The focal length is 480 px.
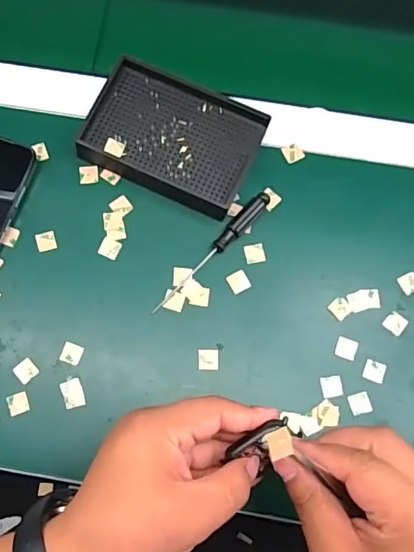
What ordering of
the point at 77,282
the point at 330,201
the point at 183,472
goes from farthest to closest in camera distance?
1. the point at 330,201
2. the point at 77,282
3. the point at 183,472

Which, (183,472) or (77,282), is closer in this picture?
(183,472)

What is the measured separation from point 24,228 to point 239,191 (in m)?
0.182

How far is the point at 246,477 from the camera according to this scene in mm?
274

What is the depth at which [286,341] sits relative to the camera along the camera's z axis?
1.271 ft

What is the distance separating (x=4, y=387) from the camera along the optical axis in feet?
1.120

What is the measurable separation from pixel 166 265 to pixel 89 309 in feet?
0.235

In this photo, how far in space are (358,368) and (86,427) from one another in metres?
0.216

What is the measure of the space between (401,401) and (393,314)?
0.068m

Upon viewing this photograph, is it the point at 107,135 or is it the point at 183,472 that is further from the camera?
the point at 107,135

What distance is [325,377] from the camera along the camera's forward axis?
15.07 inches

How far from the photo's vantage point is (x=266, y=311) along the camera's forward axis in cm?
39.3

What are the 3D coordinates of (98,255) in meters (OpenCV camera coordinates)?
(-0.092, -0.014, 0.384)

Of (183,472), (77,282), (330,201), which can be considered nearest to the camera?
(183,472)

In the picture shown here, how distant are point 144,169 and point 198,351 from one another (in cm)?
15.5

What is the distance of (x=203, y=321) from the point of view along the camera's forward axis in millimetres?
382

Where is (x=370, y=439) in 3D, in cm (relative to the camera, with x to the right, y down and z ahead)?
(8.9, 9.4, 27.6)

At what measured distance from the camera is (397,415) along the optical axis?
0.384 m

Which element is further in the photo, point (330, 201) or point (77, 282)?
point (330, 201)

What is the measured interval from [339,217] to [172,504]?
0.927ft

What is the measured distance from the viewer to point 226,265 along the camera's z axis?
0.397 metres

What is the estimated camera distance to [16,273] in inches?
14.64

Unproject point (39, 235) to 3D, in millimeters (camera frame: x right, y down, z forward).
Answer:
(-141, -31, 381)
